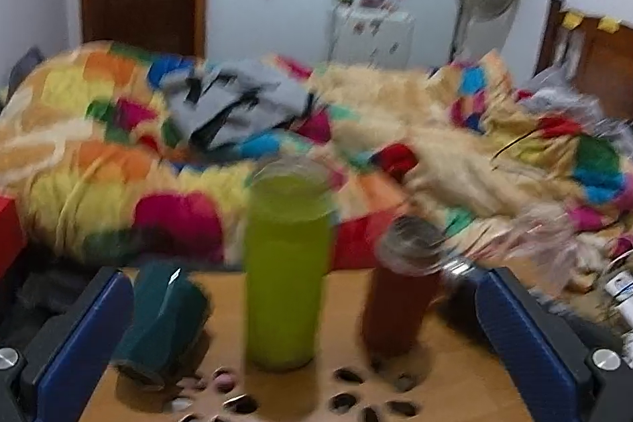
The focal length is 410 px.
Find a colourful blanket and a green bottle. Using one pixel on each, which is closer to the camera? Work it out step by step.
Colourful blanket: at (91, 157), depth ≈ 58.3 cm
Green bottle: at (292, 208), depth ≈ 25.7 cm
Comparison: 25.7 < 58.3
Answer: green bottle
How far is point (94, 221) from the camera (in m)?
0.54
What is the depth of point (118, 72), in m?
1.01
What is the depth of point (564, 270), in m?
0.59
